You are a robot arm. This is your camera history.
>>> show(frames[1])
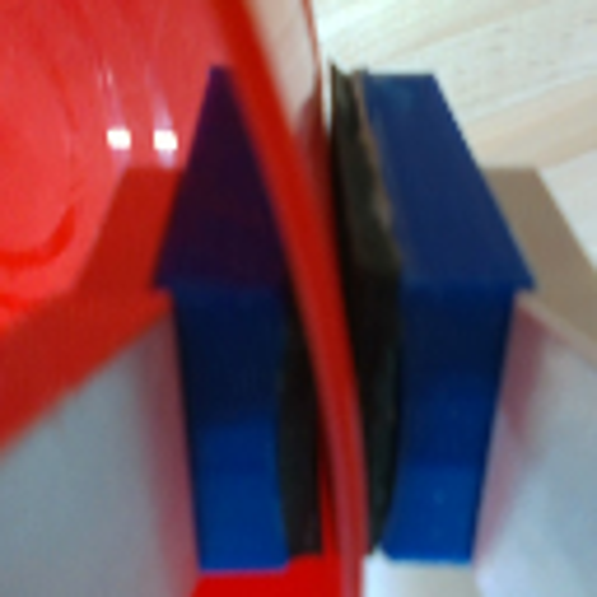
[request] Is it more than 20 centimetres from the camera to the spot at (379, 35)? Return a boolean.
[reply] true
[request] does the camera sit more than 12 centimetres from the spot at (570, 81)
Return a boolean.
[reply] true
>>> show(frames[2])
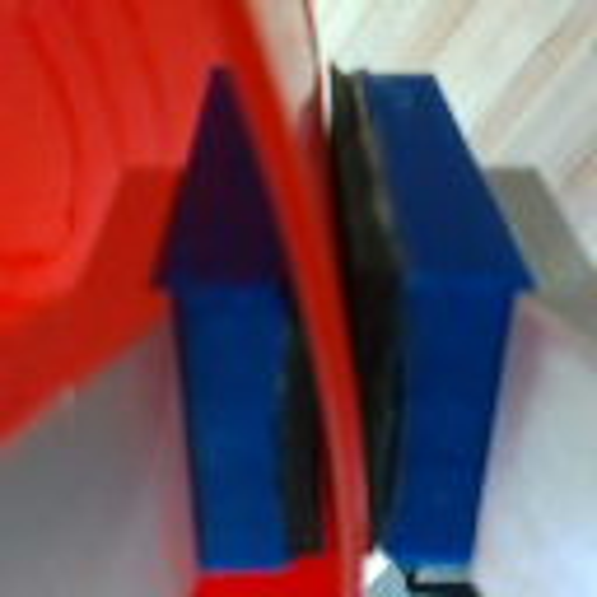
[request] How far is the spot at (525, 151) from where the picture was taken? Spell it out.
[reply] sixty-two centimetres
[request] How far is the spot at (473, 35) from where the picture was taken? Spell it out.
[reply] fifty-seven centimetres
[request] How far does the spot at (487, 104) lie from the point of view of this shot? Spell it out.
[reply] sixty centimetres
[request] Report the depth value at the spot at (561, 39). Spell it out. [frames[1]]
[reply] twenty-nine centimetres
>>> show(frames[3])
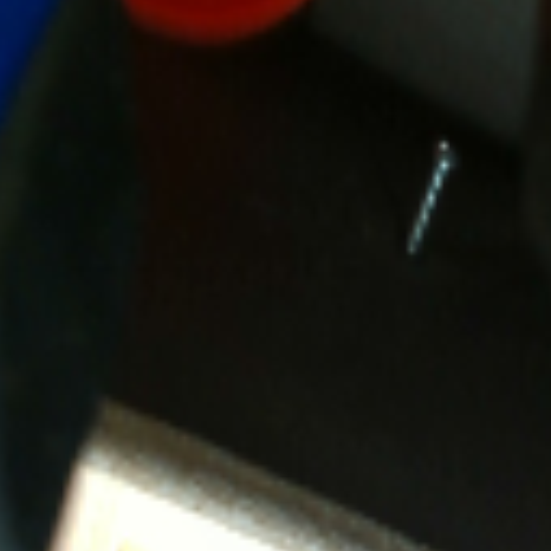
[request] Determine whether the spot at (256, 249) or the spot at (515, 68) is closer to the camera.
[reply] the spot at (256, 249)
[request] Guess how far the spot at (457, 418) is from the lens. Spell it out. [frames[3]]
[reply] nineteen centimetres
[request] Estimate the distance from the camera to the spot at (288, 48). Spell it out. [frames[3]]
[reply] twenty-eight centimetres
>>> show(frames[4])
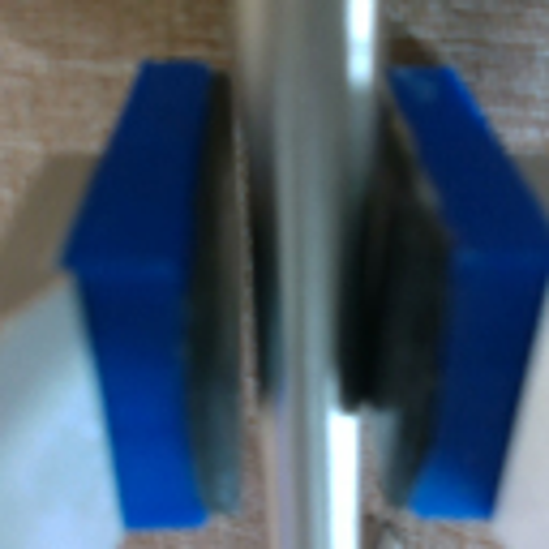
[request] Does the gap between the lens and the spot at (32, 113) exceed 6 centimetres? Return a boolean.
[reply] true
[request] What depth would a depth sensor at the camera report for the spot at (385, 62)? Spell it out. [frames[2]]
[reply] fifty-nine centimetres
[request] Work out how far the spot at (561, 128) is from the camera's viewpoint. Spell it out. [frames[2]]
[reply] sixty-two centimetres
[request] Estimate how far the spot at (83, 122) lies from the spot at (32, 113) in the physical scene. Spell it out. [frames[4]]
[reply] one centimetre
